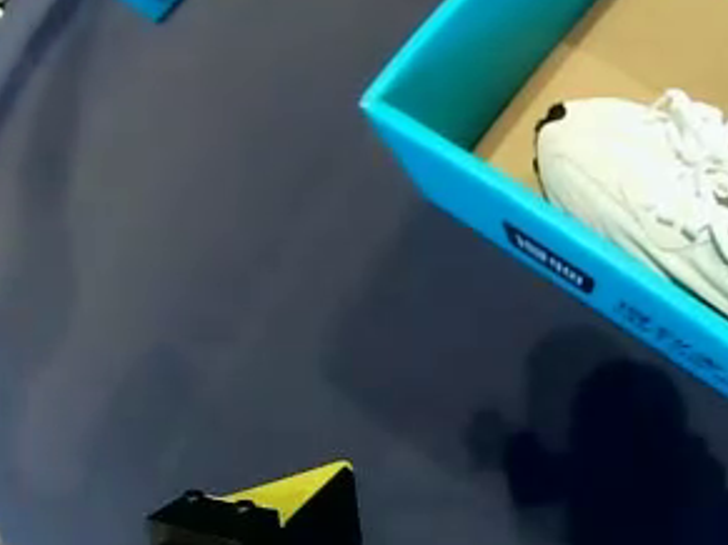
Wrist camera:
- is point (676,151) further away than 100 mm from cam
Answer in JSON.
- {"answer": true}
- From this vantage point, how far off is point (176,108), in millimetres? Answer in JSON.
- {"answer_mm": 483}
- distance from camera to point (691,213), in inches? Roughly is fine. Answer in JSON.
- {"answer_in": 9}
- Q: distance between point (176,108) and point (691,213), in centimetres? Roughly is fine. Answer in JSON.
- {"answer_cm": 46}
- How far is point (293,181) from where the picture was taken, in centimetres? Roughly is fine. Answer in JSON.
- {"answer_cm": 41}
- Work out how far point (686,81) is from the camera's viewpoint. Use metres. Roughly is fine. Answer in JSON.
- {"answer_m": 0.31}
